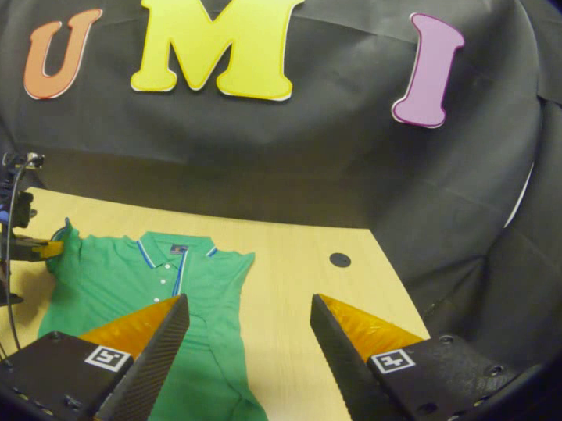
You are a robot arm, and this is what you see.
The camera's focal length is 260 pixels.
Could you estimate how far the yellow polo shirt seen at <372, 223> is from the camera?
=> not visible
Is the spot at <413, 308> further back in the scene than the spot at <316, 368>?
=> yes
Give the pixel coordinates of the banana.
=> not found
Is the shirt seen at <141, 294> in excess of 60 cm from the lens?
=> no
